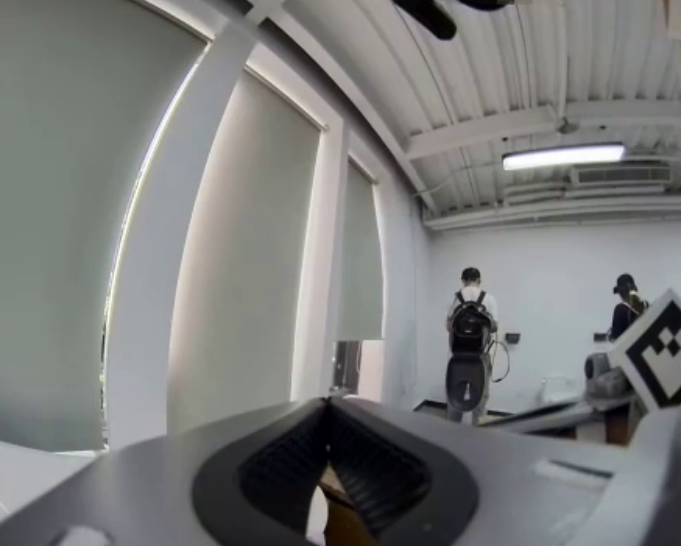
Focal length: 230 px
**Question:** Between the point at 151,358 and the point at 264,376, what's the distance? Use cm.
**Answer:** 63.9

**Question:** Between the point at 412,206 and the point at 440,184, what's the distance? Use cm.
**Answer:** 40.3

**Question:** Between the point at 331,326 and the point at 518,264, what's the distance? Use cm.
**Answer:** 256.8

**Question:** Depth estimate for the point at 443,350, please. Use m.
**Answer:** 2.842

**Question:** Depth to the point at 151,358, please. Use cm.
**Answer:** 59.9

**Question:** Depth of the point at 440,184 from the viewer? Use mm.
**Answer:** 2512

